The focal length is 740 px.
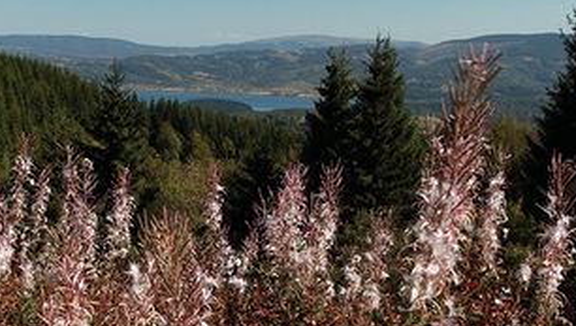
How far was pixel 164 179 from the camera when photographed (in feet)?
171

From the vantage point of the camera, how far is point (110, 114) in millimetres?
37097

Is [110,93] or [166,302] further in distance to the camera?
[110,93]

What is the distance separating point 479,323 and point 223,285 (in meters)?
4.82

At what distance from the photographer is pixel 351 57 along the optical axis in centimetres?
3120

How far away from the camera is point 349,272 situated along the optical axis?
9.18 meters

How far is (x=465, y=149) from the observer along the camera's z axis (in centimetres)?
343

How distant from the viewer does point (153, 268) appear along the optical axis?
365 cm

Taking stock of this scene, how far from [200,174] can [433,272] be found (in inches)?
2180

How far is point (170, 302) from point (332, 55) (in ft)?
88.0

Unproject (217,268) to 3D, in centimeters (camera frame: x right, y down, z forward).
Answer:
(-93, 139, 964)

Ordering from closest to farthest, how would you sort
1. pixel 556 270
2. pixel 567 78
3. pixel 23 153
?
1. pixel 556 270
2. pixel 23 153
3. pixel 567 78

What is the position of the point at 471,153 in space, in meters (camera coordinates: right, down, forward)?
(0.81, -0.04, 3.41)

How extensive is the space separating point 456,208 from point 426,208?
0.88 ft

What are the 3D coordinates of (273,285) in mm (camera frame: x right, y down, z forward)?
(-168, 1425, 8562)

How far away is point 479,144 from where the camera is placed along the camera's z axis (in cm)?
345

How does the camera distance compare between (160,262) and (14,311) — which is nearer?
(160,262)

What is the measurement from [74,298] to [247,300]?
5.69m

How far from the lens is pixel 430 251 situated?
3.57m

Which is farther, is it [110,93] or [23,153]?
[110,93]

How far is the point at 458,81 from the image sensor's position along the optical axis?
3.54m

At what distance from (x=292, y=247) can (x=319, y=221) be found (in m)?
1.47

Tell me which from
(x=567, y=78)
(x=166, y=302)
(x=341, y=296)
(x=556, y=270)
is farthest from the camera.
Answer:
(x=567, y=78)
